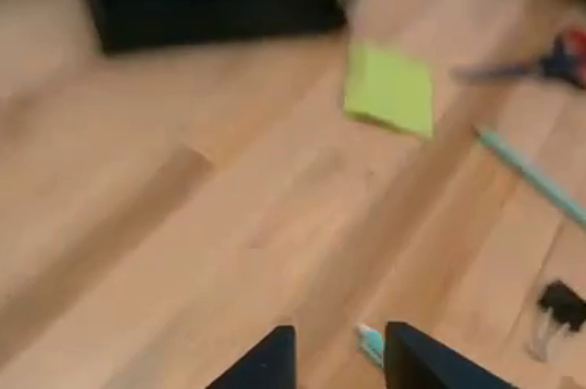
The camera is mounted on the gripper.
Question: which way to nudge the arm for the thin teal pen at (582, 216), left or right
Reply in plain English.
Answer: To reach the thin teal pen at (582, 216), the hand has to go right.

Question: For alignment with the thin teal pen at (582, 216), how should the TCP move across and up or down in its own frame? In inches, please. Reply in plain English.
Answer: To line the gripper up with the thin teal pen at (582, 216) in its own frame, it should move 8.5 inches to the right and 2.0 inches down.

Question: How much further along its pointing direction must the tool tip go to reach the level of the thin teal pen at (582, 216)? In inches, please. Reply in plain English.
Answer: Ignoring sideways offset, the thin teal pen at (582, 216) is ahead of the fingertips along the tool axis by 11.7 inches.

